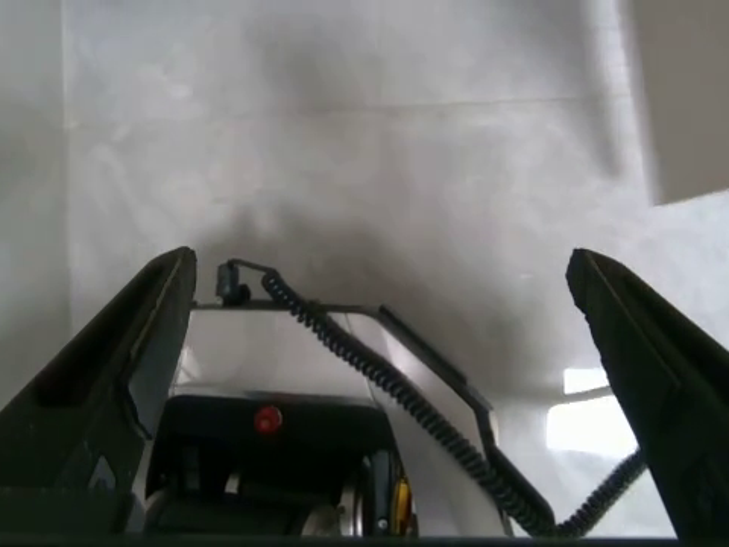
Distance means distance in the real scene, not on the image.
Q: How long would a straight line from point [412, 430] to point [400, 424] be?
A: Roughly 0.5 inches.
Q: I'm wondering how far point [462, 397] is from point [336, 91].
A: Roughly 19.4 inches.
Q: Which lies at the greater depth: point [412, 430] or point [497, 98]?
A: Point [497, 98].
